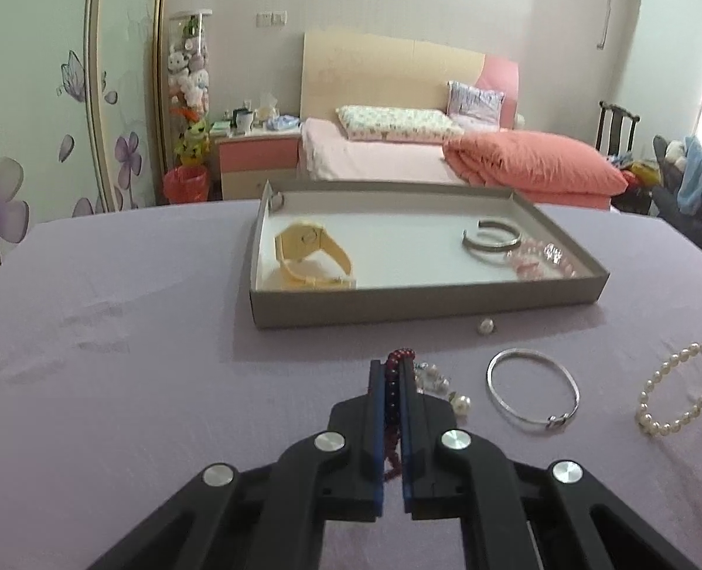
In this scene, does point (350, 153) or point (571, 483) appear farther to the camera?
point (350, 153)

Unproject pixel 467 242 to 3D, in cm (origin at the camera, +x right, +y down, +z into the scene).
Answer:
(12.3, -4.5, 36.8)

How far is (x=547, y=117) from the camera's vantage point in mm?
2299

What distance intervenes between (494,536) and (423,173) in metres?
1.498

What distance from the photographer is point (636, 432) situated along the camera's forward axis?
0.184 meters

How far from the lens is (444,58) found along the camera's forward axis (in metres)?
1.897

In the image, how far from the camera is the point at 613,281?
0.343 m

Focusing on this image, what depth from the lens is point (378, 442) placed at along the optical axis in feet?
0.245

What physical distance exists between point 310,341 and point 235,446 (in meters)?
0.095

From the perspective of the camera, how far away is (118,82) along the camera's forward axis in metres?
1.160

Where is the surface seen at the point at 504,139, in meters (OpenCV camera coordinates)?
(0.601, -0.584, 1.259)

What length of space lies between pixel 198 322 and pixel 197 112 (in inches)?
75.46

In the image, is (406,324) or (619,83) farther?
(619,83)

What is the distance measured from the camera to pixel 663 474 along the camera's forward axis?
0.152 meters

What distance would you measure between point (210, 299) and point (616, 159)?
2742 mm

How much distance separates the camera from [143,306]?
0.267 m

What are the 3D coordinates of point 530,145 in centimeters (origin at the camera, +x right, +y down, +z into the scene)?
(69.1, -55.2, 120.8)

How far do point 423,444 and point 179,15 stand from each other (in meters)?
2.254

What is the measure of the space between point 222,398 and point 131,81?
6.003 ft

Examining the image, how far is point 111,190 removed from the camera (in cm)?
122.9

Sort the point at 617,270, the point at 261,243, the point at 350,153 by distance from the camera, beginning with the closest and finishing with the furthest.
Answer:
the point at 261,243
the point at 617,270
the point at 350,153

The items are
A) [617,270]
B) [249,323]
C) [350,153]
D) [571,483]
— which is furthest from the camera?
[350,153]
